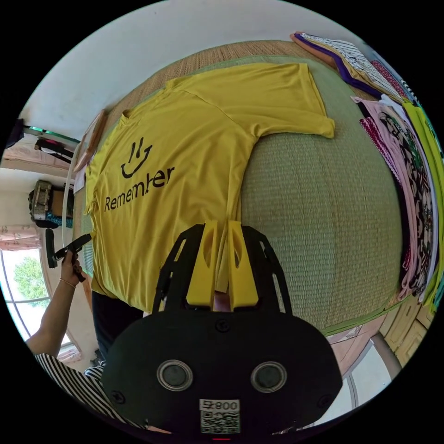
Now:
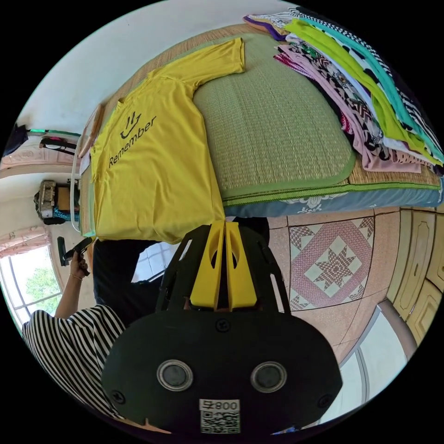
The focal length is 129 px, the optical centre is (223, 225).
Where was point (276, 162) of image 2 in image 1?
[345, 305]
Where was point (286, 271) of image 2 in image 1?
hidden
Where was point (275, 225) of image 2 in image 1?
hidden
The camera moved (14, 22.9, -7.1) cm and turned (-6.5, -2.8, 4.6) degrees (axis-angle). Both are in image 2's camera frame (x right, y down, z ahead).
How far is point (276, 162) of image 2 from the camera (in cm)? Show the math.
Match in image 1: (345, 305)
Lens distortion: too large to triangulate
Depth ≈ 21.7 cm
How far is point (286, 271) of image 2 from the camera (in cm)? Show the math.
Match in image 1: hidden, so can't triangulate
Depth ≈ 80.9 cm
